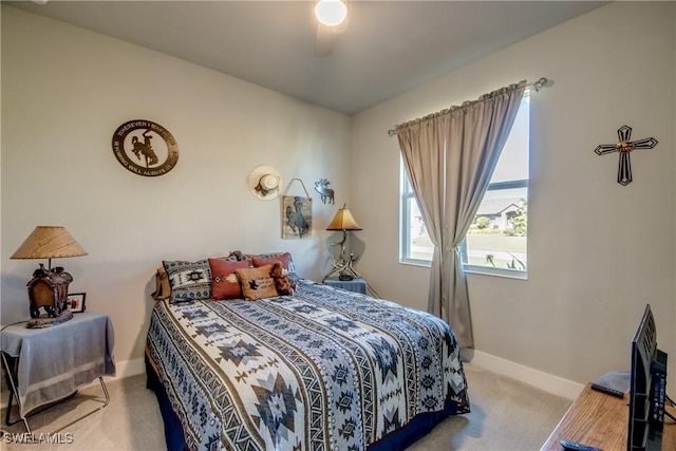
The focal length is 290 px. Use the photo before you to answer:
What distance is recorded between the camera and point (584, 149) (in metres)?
2.17

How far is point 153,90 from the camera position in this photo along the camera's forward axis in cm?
266

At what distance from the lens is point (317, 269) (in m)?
3.79

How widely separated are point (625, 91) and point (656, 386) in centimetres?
202

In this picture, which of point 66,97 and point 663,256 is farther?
point 66,97

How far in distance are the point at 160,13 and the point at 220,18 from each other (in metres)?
0.43

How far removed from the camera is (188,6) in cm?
211

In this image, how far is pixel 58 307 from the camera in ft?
6.41

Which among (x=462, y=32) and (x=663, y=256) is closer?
(x=663, y=256)

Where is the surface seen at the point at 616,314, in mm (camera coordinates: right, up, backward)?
(1935, -617, -2043)

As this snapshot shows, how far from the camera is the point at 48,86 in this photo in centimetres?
223

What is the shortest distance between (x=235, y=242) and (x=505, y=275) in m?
2.64

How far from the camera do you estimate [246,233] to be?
3.19 meters

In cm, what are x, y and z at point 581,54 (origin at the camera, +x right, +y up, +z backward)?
(181, 127, -219)

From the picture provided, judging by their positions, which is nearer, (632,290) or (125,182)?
(632,290)

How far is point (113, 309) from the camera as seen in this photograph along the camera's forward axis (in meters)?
2.48

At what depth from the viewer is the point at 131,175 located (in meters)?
2.55

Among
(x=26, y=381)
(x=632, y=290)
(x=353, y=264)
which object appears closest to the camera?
(x=26, y=381)

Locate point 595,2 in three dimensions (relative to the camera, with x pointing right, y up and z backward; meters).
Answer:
(1.80, 1.56, -2.06)

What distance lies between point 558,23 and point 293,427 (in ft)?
10.6

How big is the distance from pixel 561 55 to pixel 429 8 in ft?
3.66

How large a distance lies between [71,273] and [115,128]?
1.22 m

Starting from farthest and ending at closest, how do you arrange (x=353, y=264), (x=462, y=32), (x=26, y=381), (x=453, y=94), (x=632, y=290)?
(x=353, y=264), (x=453, y=94), (x=462, y=32), (x=632, y=290), (x=26, y=381)
